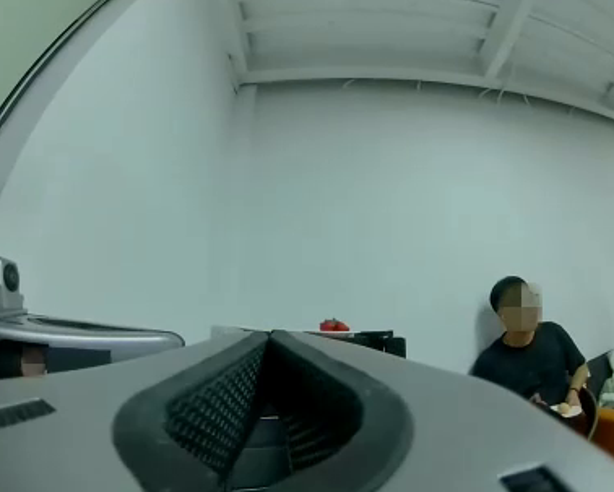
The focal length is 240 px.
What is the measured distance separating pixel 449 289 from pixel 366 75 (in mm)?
1522

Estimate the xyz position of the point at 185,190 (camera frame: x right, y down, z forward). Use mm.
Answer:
(-525, -233, 970)

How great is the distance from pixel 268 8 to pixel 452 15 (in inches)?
50.46

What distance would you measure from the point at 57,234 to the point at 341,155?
1.470m

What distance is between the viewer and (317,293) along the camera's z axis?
1.305 metres

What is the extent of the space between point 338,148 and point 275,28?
38.95 inches

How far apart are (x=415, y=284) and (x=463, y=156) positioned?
3.114 ft

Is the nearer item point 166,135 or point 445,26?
point 166,135

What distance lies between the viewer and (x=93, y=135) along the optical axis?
0.452 m

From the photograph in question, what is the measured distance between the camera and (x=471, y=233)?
1.367m

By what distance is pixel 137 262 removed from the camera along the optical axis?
681mm

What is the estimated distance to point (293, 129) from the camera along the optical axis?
1550 mm

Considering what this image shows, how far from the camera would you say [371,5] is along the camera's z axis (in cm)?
116.1

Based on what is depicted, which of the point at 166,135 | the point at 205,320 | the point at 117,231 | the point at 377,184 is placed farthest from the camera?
the point at 377,184

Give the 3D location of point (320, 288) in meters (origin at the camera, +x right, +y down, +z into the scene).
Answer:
(0.074, 0.223, 1.310)

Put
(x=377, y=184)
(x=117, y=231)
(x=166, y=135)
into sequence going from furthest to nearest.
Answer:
1. (x=377, y=184)
2. (x=166, y=135)
3. (x=117, y=231)

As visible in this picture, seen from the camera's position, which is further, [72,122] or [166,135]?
[166,135]

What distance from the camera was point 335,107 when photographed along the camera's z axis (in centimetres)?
159.2

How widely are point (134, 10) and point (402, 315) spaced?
1729 millimetres

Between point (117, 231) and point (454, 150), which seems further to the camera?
point (454, 150)

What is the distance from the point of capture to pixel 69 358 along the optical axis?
85 millimetres

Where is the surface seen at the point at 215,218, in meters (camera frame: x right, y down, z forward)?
(-0.511, -0.148, 1.307)

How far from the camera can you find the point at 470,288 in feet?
4.241
